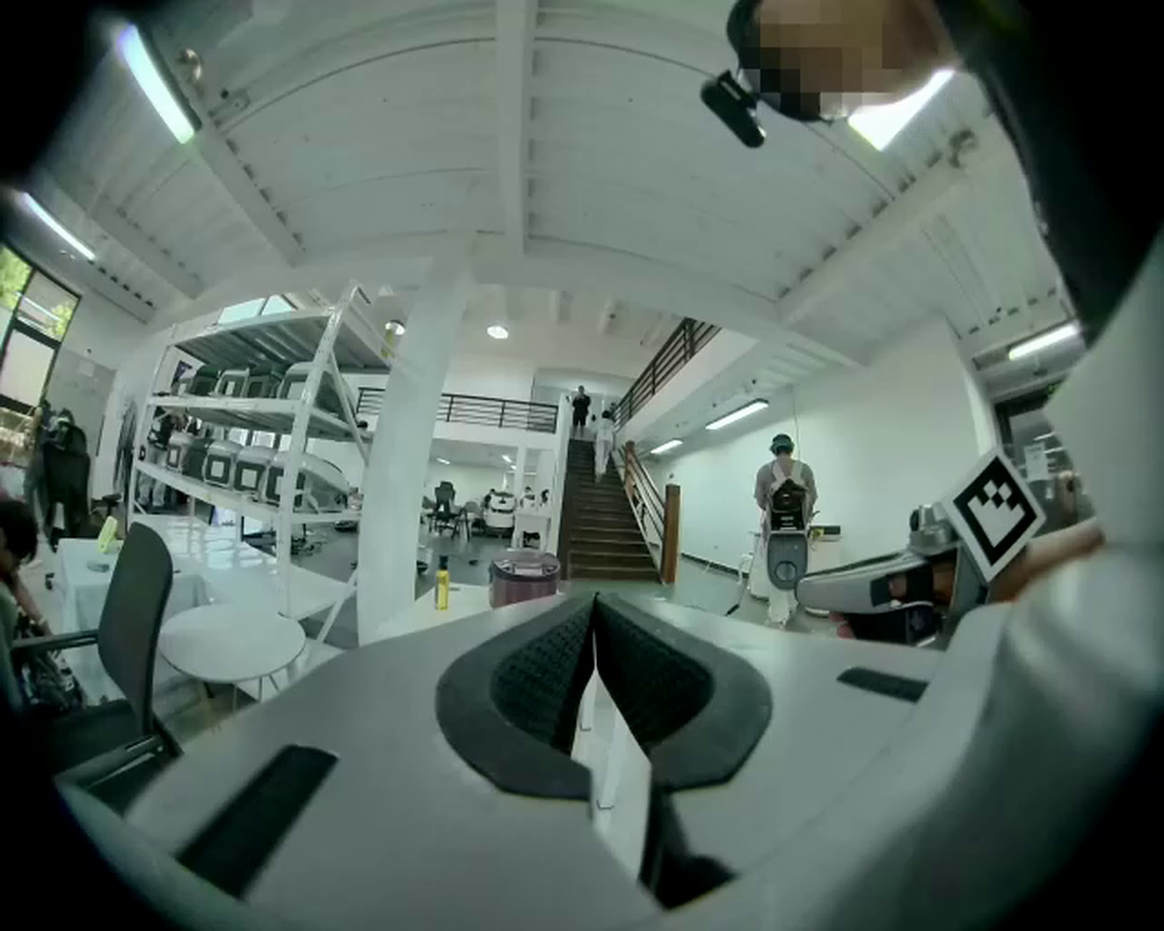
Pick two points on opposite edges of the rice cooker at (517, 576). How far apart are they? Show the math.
Actual span ≈ 23.0 cm
Opposite edges: (490, 580), (559, 571)
Apparent span = √((559 - 490)² + (580 - 571)²) = 70 px
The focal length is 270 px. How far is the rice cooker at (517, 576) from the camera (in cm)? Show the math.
Distance = focal length × actual span / apparent span = 270 × 23.0 / 70 = 88.7 cm
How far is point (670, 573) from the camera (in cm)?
327.3
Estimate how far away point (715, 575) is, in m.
3.643
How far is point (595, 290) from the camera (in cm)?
171.0
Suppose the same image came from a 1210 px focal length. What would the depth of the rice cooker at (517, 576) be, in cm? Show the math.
Distance = focal length × actual span / apparent span = 1210 × 23.0 / 70 = 397.6 cm
